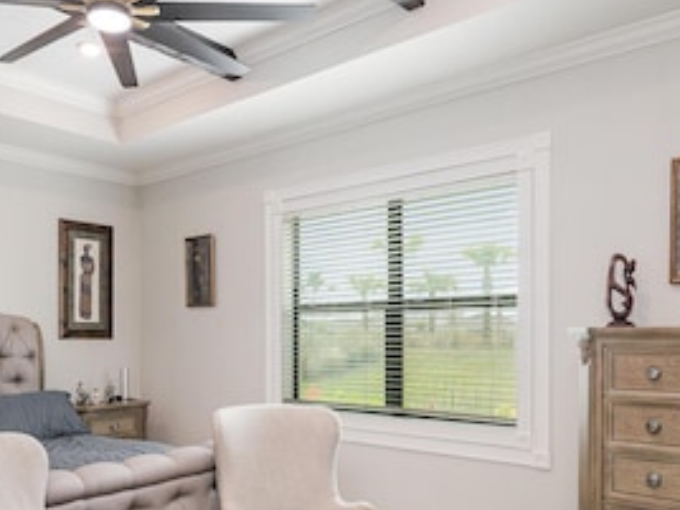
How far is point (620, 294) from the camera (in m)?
2.99
